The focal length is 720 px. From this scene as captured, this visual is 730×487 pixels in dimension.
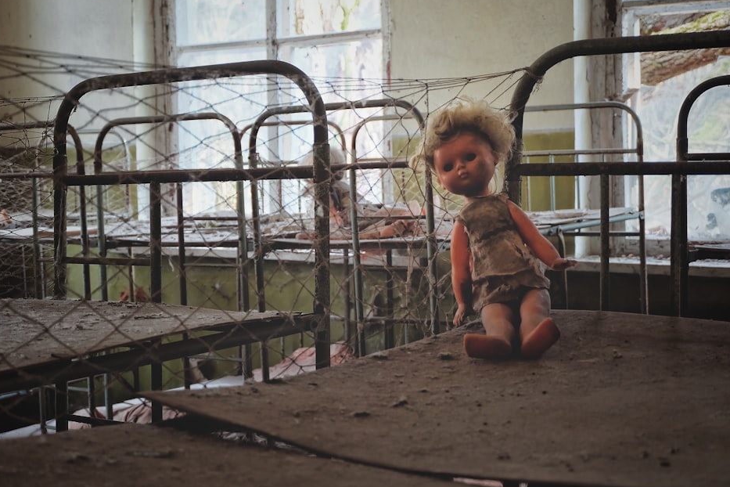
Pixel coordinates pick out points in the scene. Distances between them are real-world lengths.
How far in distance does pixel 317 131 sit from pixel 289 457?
0.99m

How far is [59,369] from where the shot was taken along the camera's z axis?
140cm

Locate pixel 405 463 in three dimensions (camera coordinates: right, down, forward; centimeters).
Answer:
(5, 27, 88)

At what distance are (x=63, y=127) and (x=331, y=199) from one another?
168cm

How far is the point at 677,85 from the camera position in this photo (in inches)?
158

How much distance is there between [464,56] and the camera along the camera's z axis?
4639 mm

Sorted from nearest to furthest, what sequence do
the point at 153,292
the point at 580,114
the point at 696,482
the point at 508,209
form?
the point at 696,482
the point at 508,209
the point at 153,292
the point at 580,114

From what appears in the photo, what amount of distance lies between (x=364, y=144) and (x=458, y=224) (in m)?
3.53

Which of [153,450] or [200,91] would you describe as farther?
[200,91]

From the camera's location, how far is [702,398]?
1.11m

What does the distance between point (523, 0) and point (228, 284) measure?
111 inches

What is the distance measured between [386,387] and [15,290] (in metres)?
5.14

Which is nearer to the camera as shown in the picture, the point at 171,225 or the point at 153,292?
the point at 153,292

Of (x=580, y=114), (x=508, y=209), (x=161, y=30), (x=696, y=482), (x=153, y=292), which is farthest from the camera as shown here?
(x=161, y=30)

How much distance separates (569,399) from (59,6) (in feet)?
19.6

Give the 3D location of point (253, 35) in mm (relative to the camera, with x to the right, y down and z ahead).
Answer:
(-858, -1592, 5480)

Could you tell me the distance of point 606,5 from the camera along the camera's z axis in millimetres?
4154

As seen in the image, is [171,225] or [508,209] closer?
[508,209]

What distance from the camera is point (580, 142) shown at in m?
4.22

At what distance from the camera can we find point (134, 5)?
581cm

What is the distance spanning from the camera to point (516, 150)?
5.65ft

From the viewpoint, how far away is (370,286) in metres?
4.49

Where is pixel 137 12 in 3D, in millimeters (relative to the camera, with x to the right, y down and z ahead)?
(-1852, -1880, 5804)
